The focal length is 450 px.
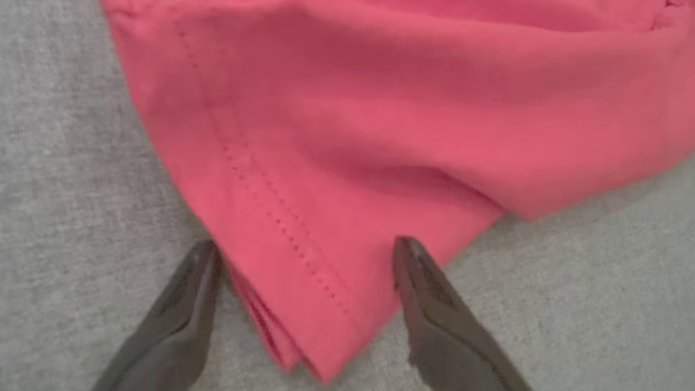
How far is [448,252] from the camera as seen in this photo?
12.3cm

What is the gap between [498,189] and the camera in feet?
0.420

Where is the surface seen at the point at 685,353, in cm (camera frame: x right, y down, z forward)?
(14.4, 6.7, 19.7)

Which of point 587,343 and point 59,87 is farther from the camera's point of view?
point 587,343

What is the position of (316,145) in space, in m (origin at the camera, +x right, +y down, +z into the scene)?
(-0.008, -0.012, 0.108)

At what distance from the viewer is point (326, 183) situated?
0.110 meters

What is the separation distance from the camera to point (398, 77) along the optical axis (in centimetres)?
11.3

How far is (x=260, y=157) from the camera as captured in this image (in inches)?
4.04

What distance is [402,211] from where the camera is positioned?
0.390ft

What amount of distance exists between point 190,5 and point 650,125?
0.517 ft

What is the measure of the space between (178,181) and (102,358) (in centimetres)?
3.9

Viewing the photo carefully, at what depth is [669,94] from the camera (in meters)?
0.179

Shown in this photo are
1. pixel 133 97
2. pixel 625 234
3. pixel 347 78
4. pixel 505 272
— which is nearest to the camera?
pixel 133 97

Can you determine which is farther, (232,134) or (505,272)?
(505,272)

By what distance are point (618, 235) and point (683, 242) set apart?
5.1 cm

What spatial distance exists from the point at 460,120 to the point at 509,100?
1.8 cm

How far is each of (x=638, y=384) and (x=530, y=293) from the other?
7.1 centimetres

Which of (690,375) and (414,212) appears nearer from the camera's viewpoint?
(414,212)

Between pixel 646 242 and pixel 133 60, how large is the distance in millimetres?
198

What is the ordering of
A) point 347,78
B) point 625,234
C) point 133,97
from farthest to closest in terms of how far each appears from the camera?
point 625,234, point 347,78, point 133,97

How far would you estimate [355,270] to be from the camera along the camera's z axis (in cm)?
10.8

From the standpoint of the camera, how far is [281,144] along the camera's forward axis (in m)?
0.105

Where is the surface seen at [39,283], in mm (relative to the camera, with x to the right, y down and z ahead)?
(-60, 17, 80)
